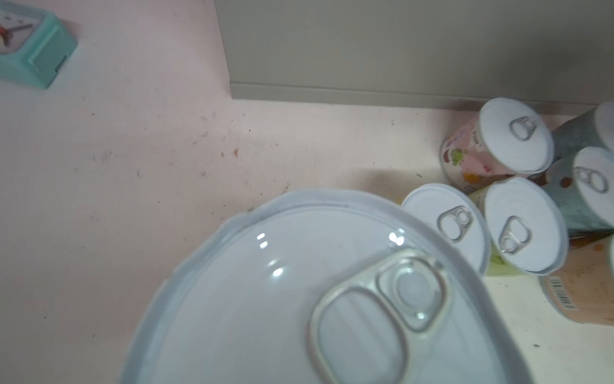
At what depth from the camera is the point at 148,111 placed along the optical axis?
24.9 centimetres

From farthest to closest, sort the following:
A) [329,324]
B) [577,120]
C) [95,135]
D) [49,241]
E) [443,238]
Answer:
[577,120] → [95,135] → [49,241] → [443,238] → [329,324]

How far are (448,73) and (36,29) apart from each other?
1.254ft

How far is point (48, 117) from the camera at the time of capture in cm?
23.5

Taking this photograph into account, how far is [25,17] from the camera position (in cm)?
23.2

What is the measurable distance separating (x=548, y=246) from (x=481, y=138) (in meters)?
0.096

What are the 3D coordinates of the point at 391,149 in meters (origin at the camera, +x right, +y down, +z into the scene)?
(0.093, -0.044, 0.270)

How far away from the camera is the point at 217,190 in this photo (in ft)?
0.766

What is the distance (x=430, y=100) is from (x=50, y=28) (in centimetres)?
38.0

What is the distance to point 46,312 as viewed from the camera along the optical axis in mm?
192

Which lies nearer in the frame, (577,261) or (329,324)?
(329,324)

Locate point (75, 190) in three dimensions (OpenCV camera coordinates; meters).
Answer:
(-0.192, -0.001, 0.219)

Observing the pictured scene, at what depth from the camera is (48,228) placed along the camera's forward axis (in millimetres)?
208

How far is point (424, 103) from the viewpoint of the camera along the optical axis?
0.287m

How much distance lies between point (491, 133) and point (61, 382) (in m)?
0.376

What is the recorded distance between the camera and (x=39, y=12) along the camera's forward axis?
9.24 inches

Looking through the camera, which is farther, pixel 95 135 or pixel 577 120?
pixel 577 120

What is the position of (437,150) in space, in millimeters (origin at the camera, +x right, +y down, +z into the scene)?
(150, -45, 278)

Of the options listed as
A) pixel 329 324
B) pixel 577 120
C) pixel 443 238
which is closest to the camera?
pixel 329 324

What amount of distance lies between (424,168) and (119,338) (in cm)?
30.2

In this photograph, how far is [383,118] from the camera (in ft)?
0.924

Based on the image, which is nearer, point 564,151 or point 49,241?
point 49,241

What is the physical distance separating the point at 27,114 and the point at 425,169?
38.1 cm
